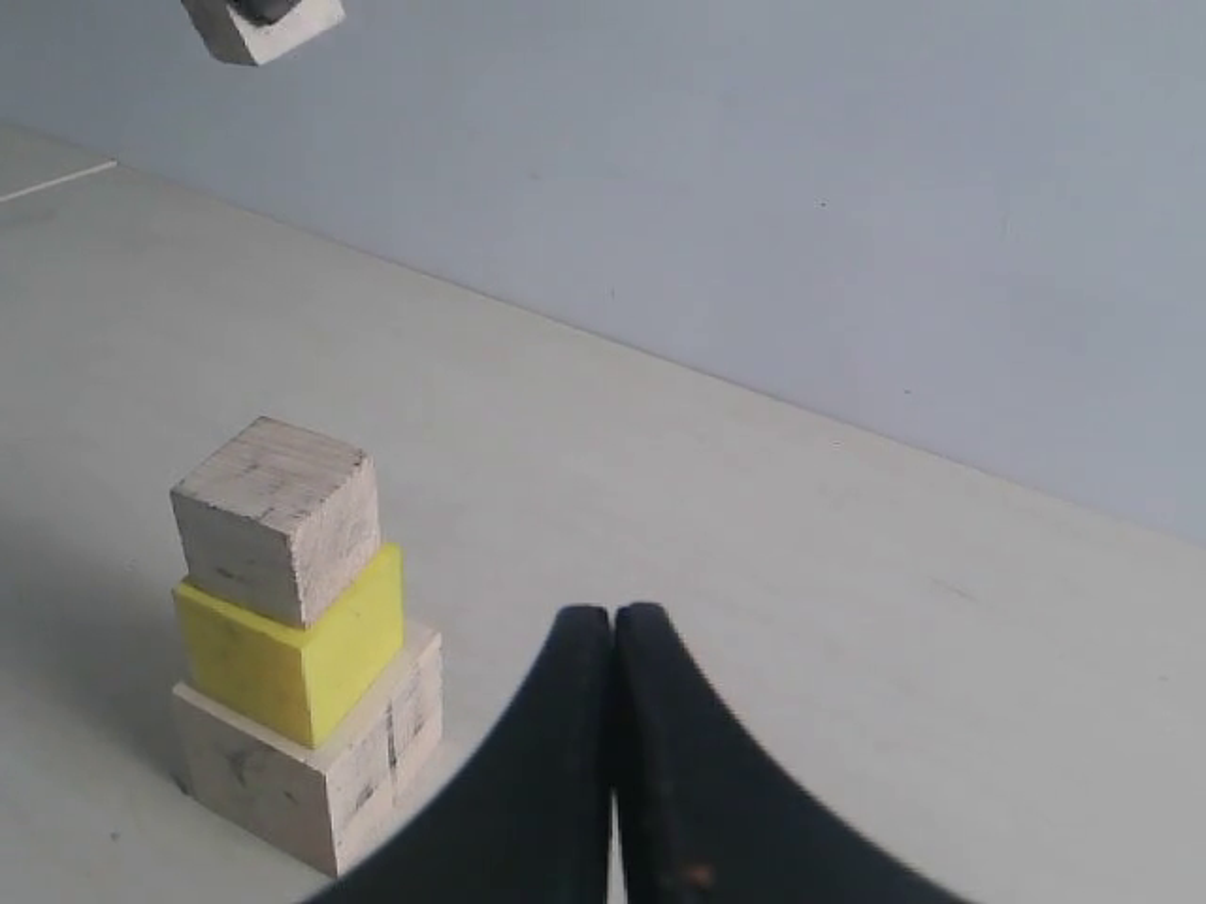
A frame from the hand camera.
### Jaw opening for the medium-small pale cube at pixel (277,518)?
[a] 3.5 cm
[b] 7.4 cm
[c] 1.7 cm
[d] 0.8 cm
b

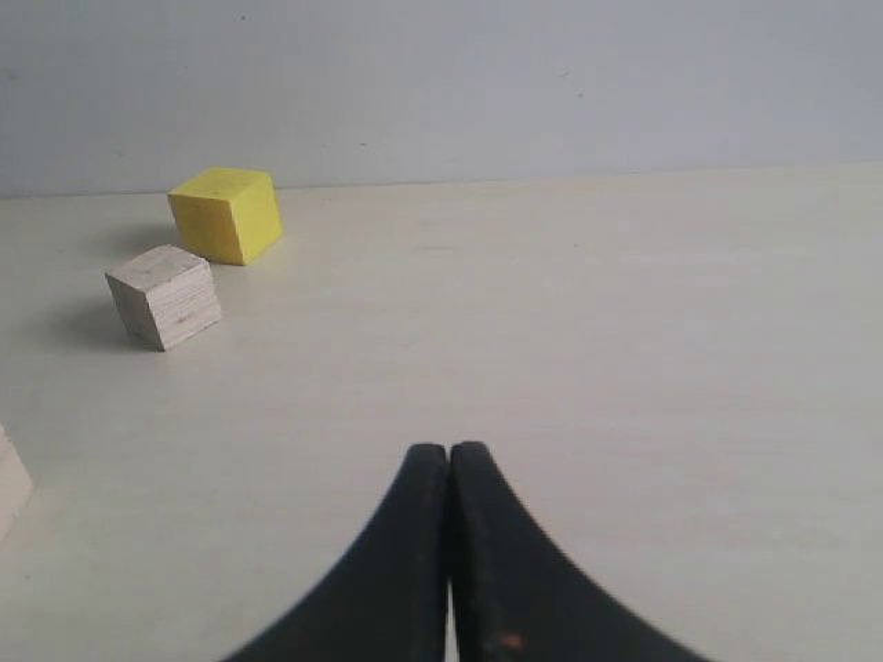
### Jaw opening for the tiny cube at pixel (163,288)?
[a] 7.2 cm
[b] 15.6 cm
a

